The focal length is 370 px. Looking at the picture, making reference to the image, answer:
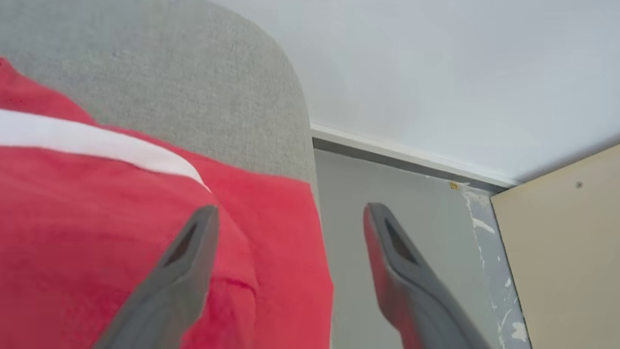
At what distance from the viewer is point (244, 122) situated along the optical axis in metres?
0.278

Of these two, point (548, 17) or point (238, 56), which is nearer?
point (238, 56)

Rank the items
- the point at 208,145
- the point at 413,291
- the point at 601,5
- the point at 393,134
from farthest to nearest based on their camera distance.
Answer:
the point at 393,134, the point at 601,5, the point at 208,145, the point at 413,291

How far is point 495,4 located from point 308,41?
22.2 cm

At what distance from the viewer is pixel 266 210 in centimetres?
22.5

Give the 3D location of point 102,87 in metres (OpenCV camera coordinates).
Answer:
(-0.126, -0.053, 0.228)

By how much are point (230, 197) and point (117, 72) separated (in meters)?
0.113

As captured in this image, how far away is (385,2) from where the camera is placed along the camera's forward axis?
0.443 m

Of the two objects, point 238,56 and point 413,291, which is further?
point 238,56

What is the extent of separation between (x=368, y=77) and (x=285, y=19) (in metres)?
0.146

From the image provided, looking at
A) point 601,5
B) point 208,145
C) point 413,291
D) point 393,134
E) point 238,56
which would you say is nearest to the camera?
point 413,291

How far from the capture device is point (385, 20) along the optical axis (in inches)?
18.16

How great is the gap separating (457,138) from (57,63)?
0.597 m

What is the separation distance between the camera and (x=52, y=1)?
24.0 centimetres

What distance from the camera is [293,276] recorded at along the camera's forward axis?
208 mm

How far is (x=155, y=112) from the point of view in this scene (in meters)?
0.240

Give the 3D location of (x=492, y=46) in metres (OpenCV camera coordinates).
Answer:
(0.236, -0.165, 0.498)

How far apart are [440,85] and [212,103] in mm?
389

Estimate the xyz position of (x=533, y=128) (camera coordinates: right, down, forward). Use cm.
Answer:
(37.8, -7.7, 63.9)

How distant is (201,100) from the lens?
0.875 ft

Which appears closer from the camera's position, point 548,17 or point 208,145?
point 208,145

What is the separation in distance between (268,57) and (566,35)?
39.8 cm

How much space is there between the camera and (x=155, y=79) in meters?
0.254
